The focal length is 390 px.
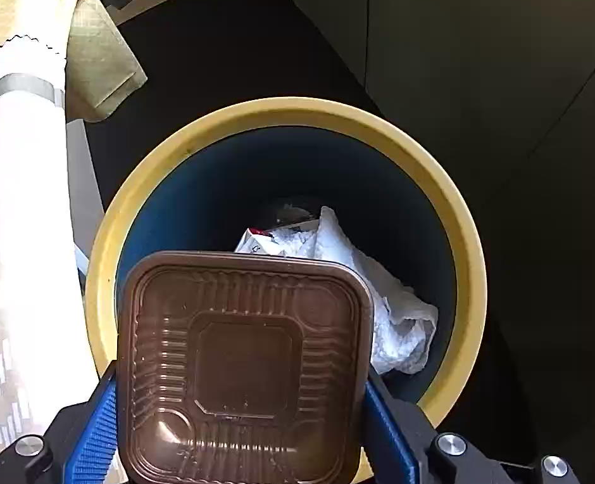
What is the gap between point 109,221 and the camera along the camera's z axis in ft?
0.729

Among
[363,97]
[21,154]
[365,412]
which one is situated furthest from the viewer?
[363,97]

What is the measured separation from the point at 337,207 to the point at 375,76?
63.5 cm

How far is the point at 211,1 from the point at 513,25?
1.103m

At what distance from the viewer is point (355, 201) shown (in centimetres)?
26.5

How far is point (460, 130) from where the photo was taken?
0.575m

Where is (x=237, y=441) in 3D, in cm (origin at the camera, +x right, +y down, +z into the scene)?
(-1.5, 5.5, 9.7)

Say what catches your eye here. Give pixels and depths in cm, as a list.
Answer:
- brown square plastic tray (244, 374): 10.0 cm

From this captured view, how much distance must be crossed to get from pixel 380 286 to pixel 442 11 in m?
0.425

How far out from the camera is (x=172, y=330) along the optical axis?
0.100 m

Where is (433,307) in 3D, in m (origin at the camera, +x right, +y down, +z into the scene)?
(0.082, 0.037, 0.220)

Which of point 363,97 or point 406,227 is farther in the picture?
point 363,97

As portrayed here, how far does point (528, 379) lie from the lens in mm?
627

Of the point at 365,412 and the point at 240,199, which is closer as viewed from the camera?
the point at 365,412

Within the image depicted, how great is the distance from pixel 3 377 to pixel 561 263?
59.5 centimetres

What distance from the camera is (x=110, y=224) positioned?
0.727ft

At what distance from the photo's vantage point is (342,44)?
873 mm

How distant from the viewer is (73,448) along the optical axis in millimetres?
62
